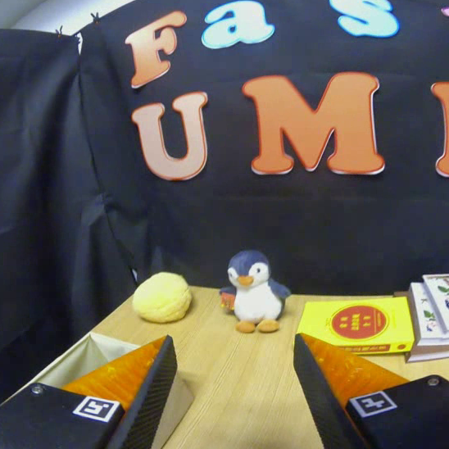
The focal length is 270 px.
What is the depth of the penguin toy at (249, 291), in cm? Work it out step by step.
Real size ≈ 13.6 cm
Opposite edges: (231, 285), (282, 302)
Size in the image = √((282 - 231)² + (302 - 285)²) = 54 px
Distance = focal length · real size / size in the image = 270 · 13.6 / 54 = 68.0 cm
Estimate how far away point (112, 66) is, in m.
0.818
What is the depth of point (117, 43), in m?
0.756
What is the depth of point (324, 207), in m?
0.738
